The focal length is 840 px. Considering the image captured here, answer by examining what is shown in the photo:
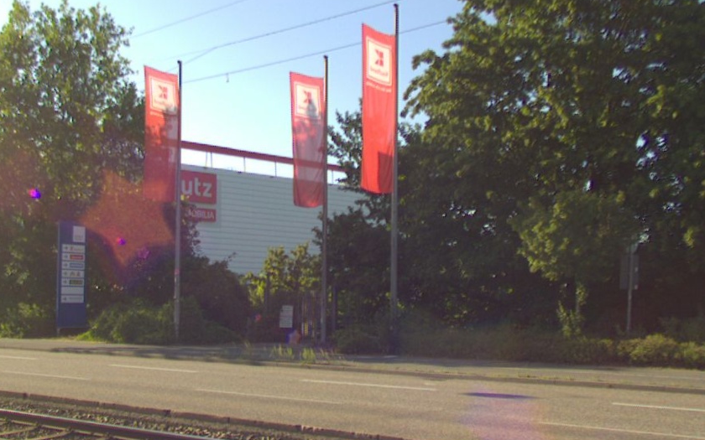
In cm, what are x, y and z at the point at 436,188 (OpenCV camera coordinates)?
(256, -93, 2778)

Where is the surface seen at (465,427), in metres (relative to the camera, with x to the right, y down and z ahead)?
(1.43, 2.62, 11.12)

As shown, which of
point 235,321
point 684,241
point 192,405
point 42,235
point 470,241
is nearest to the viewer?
point 192,405

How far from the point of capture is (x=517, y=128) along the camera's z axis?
31.8 m

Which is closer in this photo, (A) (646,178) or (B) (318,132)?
(A) (646,178)

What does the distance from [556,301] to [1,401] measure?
18765 mm

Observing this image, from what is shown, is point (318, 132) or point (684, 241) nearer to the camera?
point (684, 241)

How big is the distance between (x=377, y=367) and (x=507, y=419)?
940 centimetres

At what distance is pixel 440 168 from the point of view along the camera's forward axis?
2709 cm

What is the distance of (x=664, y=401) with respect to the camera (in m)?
15.2

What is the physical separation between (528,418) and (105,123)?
3059 centimetres

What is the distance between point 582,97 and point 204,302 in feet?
60.3

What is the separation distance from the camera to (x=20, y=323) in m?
33.0

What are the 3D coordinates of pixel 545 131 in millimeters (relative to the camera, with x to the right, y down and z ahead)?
(5417, -2443, 25728)

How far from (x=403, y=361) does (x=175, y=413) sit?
1223cm

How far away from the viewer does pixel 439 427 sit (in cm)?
1090

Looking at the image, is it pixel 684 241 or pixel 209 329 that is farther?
pixel 209 329

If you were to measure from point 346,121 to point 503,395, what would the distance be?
19664 mm

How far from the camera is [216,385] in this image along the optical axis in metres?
16.7

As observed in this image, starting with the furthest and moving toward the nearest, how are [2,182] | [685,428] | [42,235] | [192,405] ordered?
[42,235], [2,182], [192,405], [685,428]

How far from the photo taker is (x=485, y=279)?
88.7ft

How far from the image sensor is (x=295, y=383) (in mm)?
17848

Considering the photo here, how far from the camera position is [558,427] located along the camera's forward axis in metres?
11.3
